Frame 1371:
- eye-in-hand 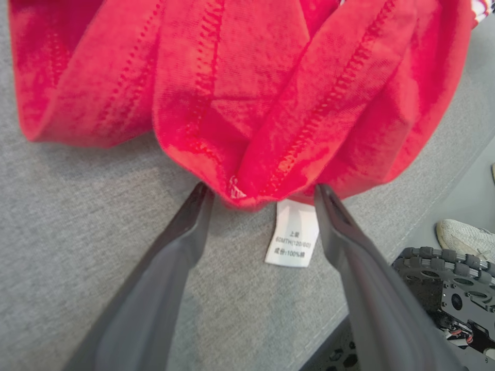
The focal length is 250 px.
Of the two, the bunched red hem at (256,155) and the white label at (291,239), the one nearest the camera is the bunched red hem.
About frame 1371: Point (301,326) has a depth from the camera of 126 millimetres.
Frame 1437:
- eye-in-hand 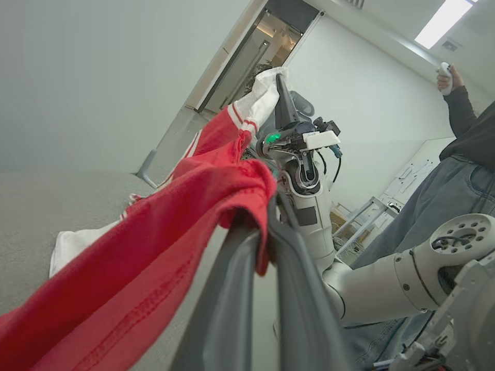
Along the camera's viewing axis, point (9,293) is 316 millimetres out.
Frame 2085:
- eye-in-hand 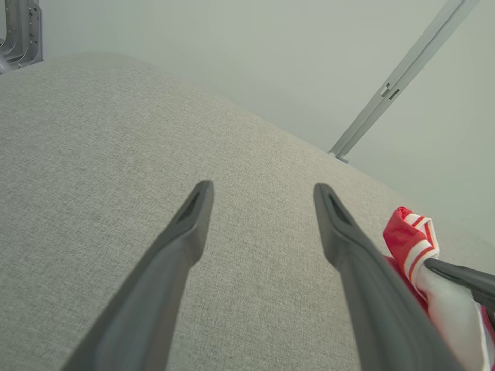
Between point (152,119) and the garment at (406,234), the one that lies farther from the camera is point (152,119).
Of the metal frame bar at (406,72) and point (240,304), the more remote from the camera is the metal frame bar at (406,72).
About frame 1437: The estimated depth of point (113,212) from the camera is 609 millimetres.
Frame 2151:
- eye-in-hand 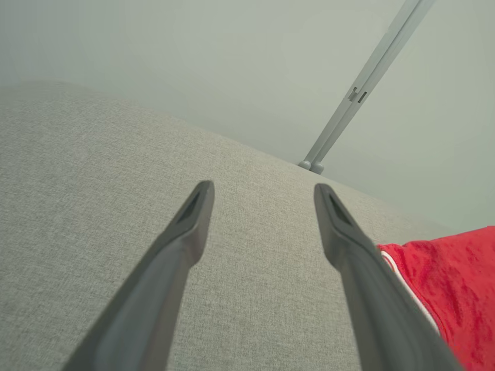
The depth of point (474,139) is 735 millimetres.
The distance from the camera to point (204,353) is 181 millimetres.
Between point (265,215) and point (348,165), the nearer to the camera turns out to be point (265,215).
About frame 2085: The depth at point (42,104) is 265 millimetres.
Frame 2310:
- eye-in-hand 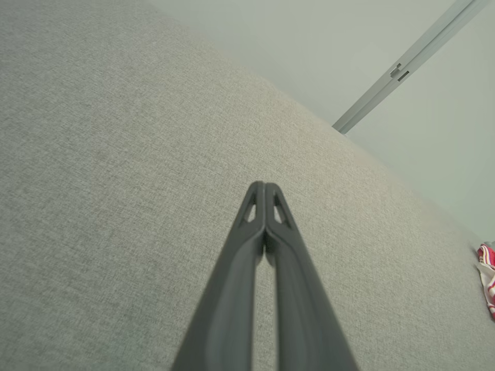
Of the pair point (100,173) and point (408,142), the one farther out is point (408,142).
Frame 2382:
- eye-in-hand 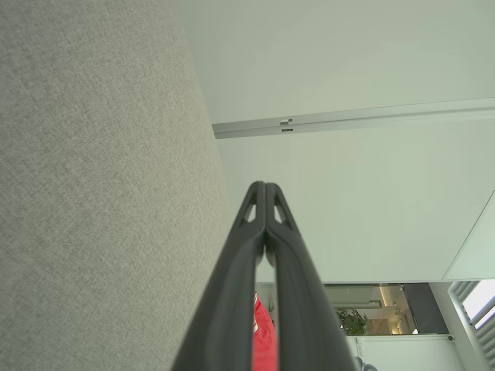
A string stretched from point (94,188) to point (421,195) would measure 1014 millimetres.
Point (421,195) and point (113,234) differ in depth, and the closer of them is point (113,234).
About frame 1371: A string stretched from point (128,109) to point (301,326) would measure 124 millimetres.
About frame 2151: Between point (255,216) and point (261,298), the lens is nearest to point (261,298).
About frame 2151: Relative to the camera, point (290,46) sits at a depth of 595 millimetres.
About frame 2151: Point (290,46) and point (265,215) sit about 481 millimetres from each other.
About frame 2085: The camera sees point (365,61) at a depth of 633 millimetres.
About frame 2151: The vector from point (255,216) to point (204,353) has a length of 149 millimetres.
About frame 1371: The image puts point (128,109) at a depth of 76 millimetres.
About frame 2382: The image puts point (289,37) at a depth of 588 millimetres.
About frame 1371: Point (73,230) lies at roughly 93 millimetres from the camera.
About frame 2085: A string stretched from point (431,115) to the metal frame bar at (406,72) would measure 162 millimetres.
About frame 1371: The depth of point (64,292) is 88 millimetres.
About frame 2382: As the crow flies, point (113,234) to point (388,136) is 786 millimetres.
